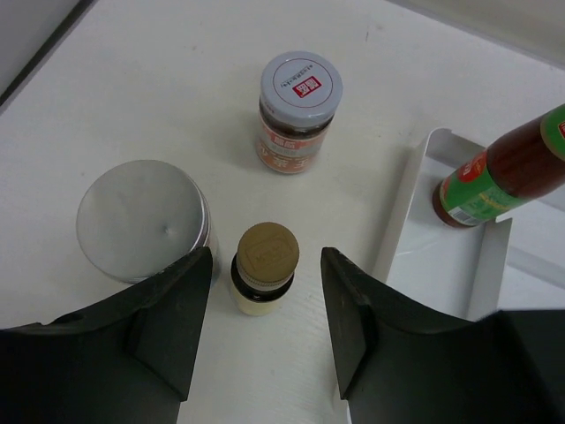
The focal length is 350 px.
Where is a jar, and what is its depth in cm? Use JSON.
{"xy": [301, 83], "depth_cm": 25.3}
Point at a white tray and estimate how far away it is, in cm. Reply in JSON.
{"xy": [471, 273], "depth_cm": 31.5}
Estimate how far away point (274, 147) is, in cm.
29.1
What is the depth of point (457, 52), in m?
0.405
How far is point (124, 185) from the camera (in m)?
0.159
